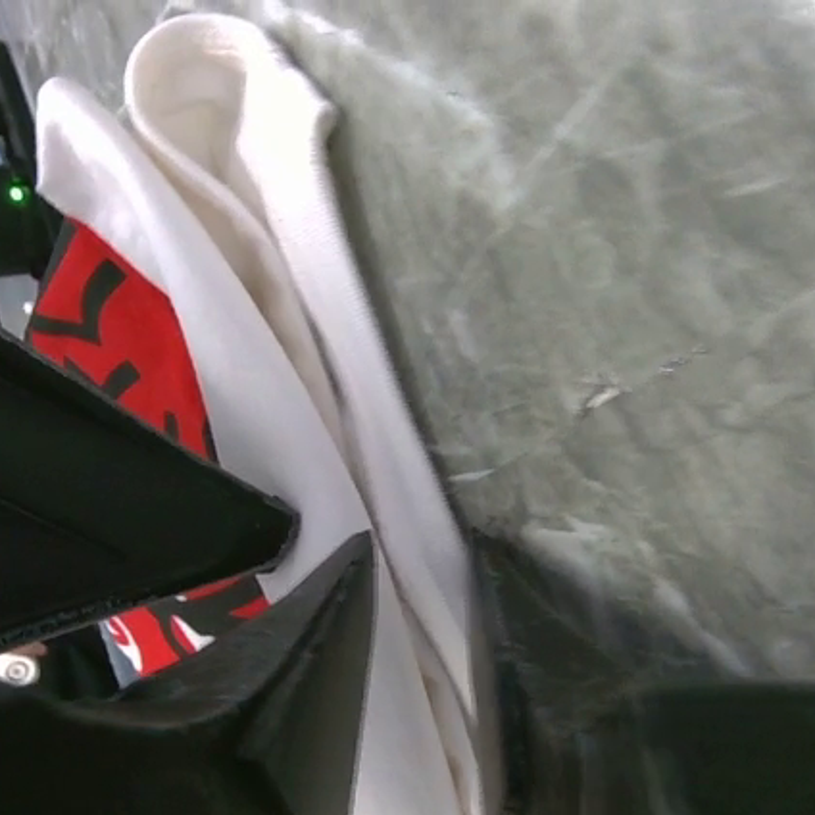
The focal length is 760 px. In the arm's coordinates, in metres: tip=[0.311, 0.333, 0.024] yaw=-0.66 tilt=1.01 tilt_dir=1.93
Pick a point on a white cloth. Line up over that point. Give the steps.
White cloth: at (212, 193)
Where the gripper would land: (455, 538)
Error right in the picture: about -0.072 m
Error up in the picture: about 0.063 m
Picture right, in the arm's axes = (cos(yaw), sin(yaw)) = (cos(-0.66), sin(-0.66)) = (0.790, -0.613)
Picture up, in the arm's axes = (-sin(yaw), cos(yaw)) = (0.613, 0.790)
Move = error right * picture right + error up * picture up = -0.072 * (0.790, -0.613) + 0.063 * (0.613, 0.790) = (-0.018, 0.094) m
Target = tip + move = (0.311, 0.333) + (-0.018, 0.094) = (0.293, 0.427) m
Distance to move = sqrt((-0.018)^2 + 0.094^2) = 0.096 m
Lined up already (within 0.02 m)? 0.096 >= 0.02, so no
